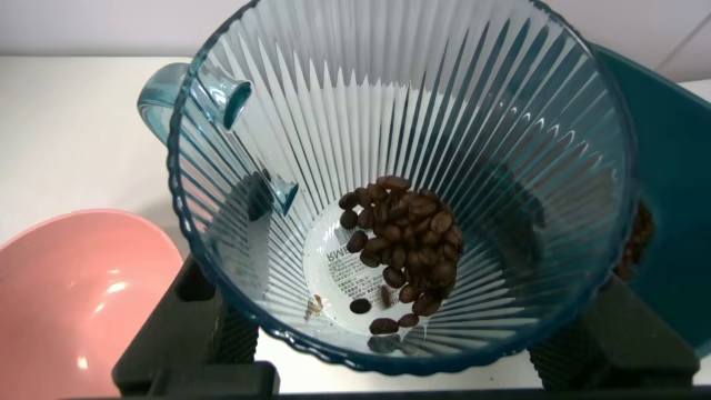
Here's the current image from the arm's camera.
Query: Estimate how far point [157, 296] lies from the teal bowl seen at [667, 155] in the physical scene.
Result: The distance is about 0.408 m.
Query: Tell me if the teal bowl seen at [667, 155] is nearer to the camera than 0.16 m. True or false?
Result: false
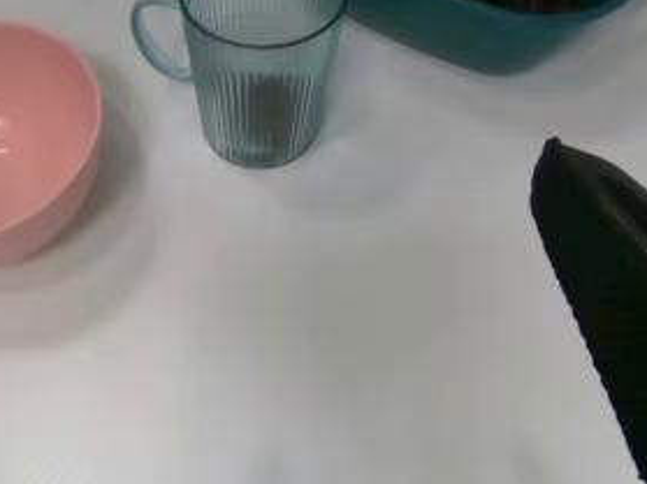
Query: Estimate how far the ribbed grey-blue cup seen at [263, 52] lies from point [77, 355] in the physical scene.
Result: The distance is about 0.177 m.
Query: Tell me if point [77, 355] is nearer to the camera than 0.19 m. True or false?
Result: false
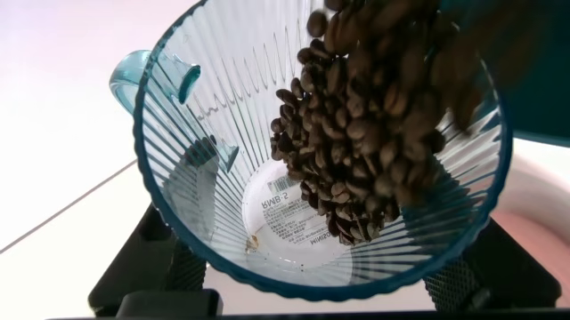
Query: Estimate how far point [123, 192] lies from point [15, 159] in the physical scene.
Result: The distance is about 0.139 m.
Query: Tell me if point [15, 159] is nearer to the camera than 0.2 m. True or false?
Result: false
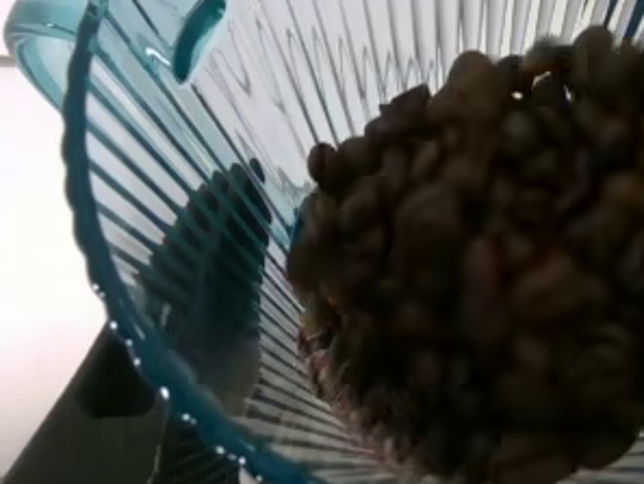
Query: Estimate how far point [68, 307] lies from point [42, 218] in the physical scene.
Result: The distance is about 0.081 m.
Query: Tell me if point [33, 196] is nearer to the camera than 0.3 m. True or false?
Result: false
